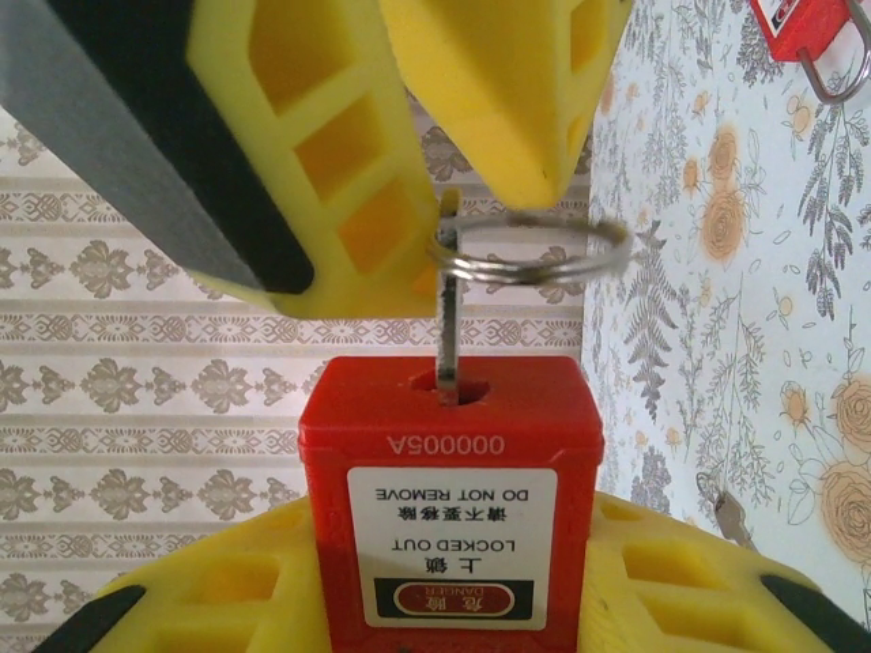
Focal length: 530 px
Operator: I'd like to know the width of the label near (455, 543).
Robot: Approximately 26 millimetres.
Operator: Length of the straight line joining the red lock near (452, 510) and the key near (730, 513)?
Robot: approx 298 millimetres
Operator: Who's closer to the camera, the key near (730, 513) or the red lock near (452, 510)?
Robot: The red lock, by the look of it.
